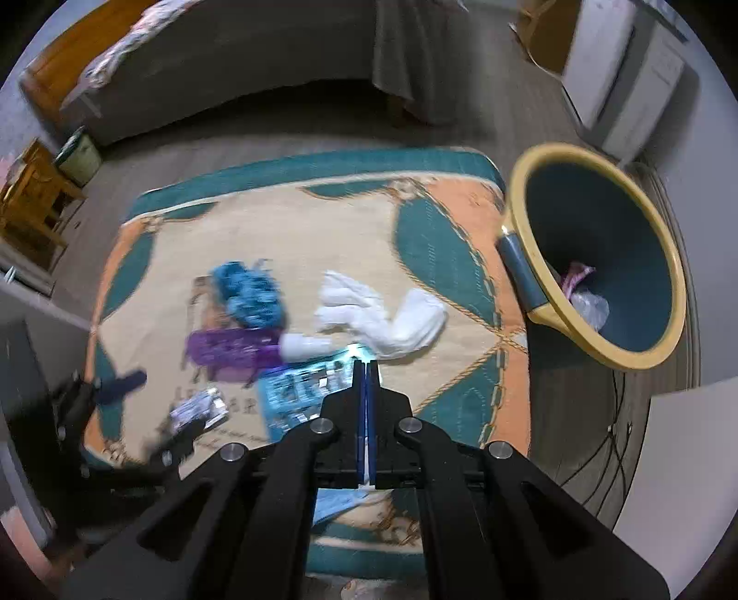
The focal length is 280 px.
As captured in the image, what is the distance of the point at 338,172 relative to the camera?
27.0cm

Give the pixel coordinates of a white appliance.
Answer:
[622,78]

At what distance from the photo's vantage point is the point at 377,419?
0.082 metres

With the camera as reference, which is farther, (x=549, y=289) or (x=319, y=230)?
(x=319, y=230)

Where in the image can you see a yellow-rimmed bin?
(618, 359)

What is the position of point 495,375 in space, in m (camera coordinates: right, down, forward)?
(0.096, 0.055, 0.190)

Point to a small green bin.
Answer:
[78, 156]

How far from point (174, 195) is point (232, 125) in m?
0.630

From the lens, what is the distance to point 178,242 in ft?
0.910

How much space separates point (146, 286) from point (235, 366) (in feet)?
0.598

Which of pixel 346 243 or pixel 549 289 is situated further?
pixel 346 243

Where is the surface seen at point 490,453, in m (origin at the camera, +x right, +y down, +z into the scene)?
(0.033, 0.040, 0.063)

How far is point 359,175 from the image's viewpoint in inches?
10.47

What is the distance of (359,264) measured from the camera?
241 mm

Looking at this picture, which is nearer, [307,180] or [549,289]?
[549,289]

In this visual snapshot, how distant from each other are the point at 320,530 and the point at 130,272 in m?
0.363

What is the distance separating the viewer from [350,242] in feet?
0.817

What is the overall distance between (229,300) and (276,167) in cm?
16.2

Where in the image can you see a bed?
[230, 60]

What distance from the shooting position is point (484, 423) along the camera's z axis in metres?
0.180

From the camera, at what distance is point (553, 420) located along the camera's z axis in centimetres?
37.3
